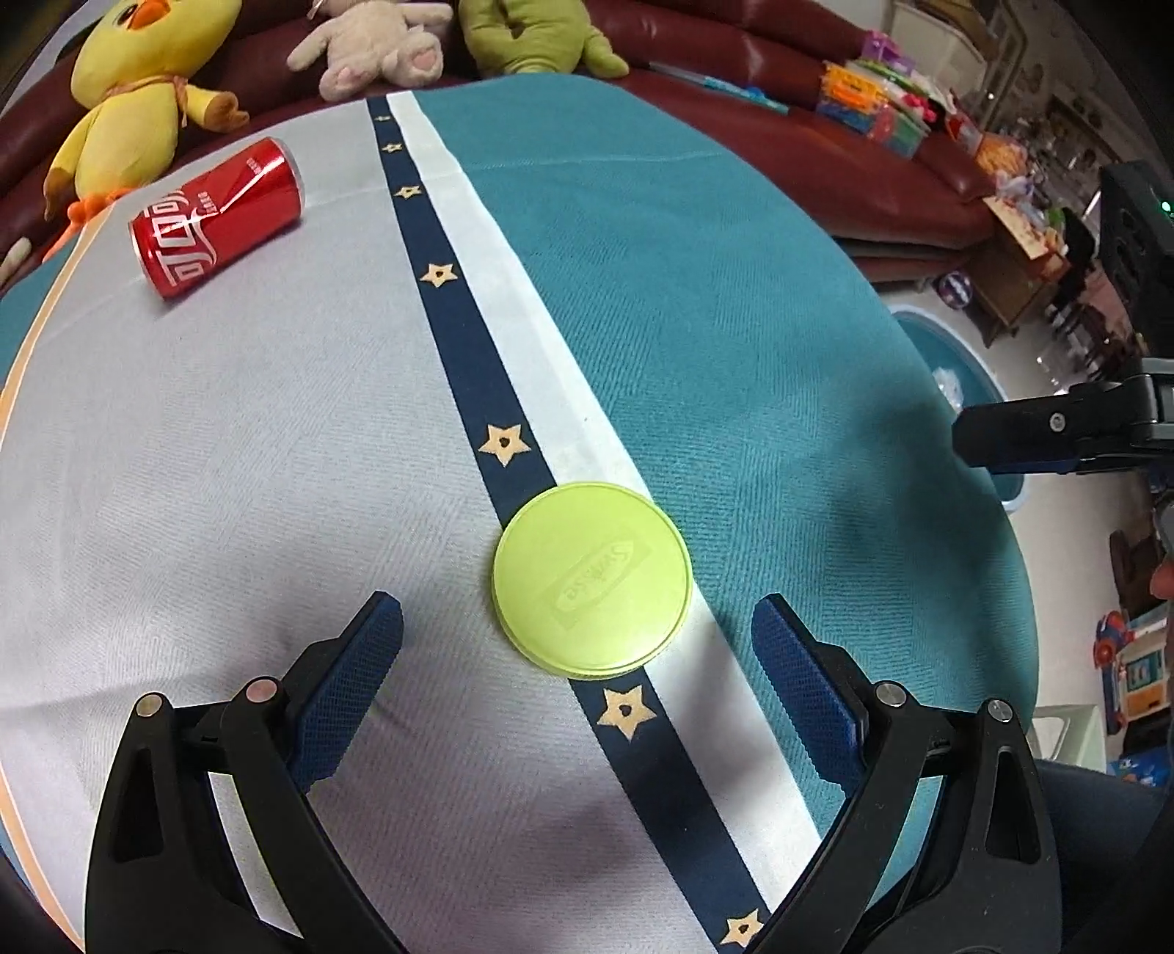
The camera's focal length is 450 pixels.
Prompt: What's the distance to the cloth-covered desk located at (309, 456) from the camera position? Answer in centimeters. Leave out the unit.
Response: 13.1

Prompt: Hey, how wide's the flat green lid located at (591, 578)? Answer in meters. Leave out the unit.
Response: 0.055

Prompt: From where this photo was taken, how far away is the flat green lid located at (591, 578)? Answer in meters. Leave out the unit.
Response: 0.116

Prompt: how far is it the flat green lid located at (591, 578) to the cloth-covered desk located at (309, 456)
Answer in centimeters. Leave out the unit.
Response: 10.0

